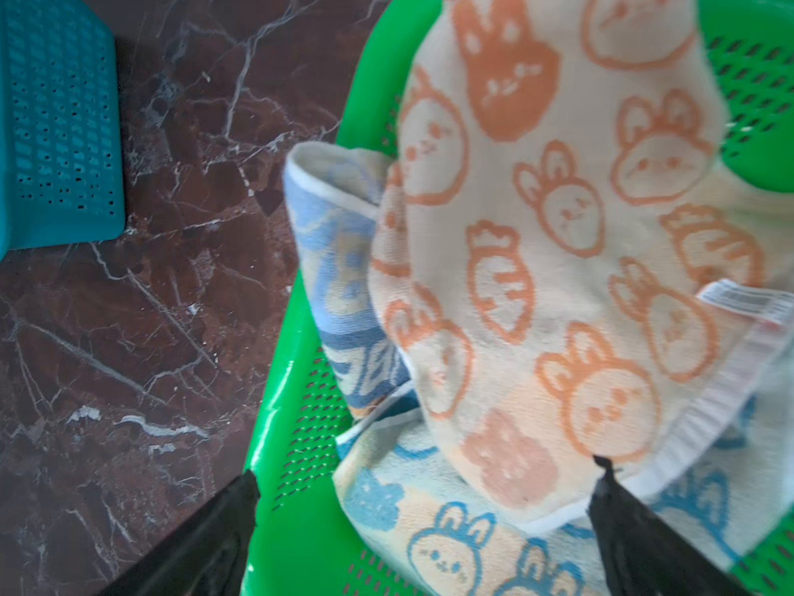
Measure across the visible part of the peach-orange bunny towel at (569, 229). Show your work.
True size ~ 21.7 cm
Opposite edges: (413, 66), (741, 407)
Size in pixels = sqrt((741 - 413)**2 + (407 - 66)**2) = 473 px
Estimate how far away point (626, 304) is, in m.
0.18
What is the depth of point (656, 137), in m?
0.17
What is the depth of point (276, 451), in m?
0.20
